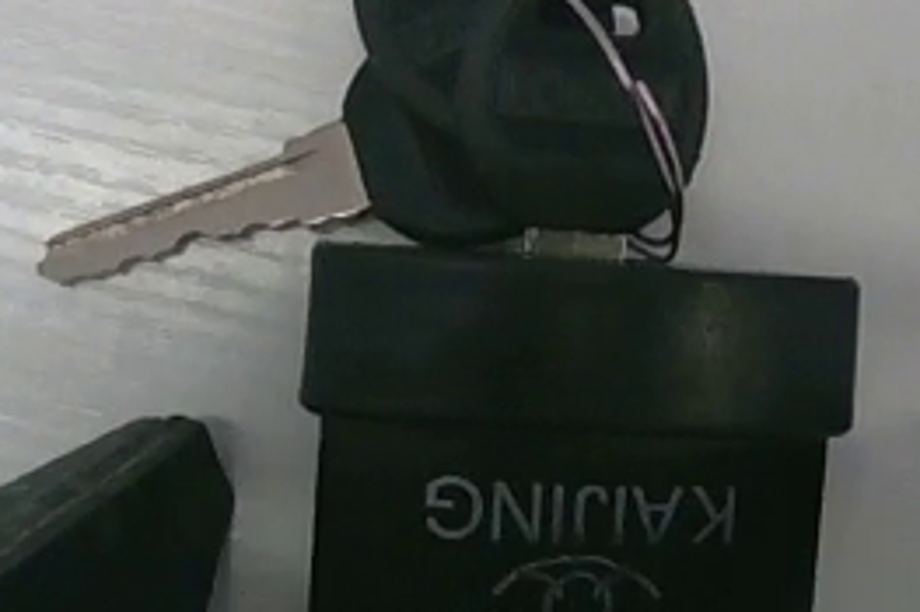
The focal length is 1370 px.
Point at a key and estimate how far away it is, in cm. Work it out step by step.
Position in the image: (306, 187)
Opposite edges: (40, 271), (358, 165)
Span in the image = sqrt((358 - 40)^2 + (271 - 165)^2) = 335 px
True span ≈ 3.7 cm
Distance from the camera = focal length * true span / span in the image = 1370 * 3.7 / 335 = 15.1 cm
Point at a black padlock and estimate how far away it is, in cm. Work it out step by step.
Position in the image: (575, 449)
Opposite edges: (318, 483), (821, 512)
Span in the image = sqrt((821 - 318)^2 + (512 - 483)^2) = 504 px
True span ≈ 5.1 cm
Distance from the camera = focal length * true span / span in the image = 1370 * 5.1 / 504 = 13.9 cm
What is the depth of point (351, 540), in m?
0.133
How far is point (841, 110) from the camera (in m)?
0.167
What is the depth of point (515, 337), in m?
0.131
